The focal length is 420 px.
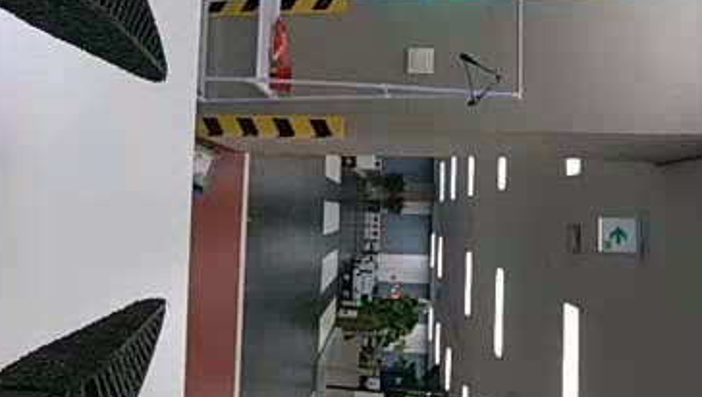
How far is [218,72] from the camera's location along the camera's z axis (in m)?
2.084

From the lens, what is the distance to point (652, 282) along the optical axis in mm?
2654

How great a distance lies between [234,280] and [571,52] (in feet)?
7.835

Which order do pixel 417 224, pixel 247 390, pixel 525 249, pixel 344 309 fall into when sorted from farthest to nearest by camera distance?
pixel 417 224
pixel 344 309
pixel 525 249
pixel 247 390

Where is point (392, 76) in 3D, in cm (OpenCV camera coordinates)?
(19.8, -59.2, 201.3)

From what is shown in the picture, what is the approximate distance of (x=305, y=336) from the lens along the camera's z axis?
5335 millimetres

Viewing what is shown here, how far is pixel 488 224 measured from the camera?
6.928 m

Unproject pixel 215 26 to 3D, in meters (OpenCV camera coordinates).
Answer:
(-0.701, -0.889, 2.094)

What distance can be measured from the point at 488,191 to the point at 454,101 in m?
5.315

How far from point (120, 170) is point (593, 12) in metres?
2.217

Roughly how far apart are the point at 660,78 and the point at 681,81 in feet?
0.284

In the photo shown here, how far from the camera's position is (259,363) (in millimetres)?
3502

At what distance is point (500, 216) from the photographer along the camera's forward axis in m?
6.270

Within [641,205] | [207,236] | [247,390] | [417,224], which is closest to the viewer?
[207,236]

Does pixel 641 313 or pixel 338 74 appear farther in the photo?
pixel 641 313

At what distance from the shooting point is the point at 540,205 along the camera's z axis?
4631 mm

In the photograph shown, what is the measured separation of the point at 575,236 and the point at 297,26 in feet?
9.819

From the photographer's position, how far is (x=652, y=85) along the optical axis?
1.892 metres

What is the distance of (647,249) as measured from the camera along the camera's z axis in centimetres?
272.0

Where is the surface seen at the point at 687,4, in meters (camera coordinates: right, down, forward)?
(1.501, -0.868, 1.895)

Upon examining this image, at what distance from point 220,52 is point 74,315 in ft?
6.625

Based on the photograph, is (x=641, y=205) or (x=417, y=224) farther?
(x=417, y=224)

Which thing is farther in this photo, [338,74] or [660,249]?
[660,249]
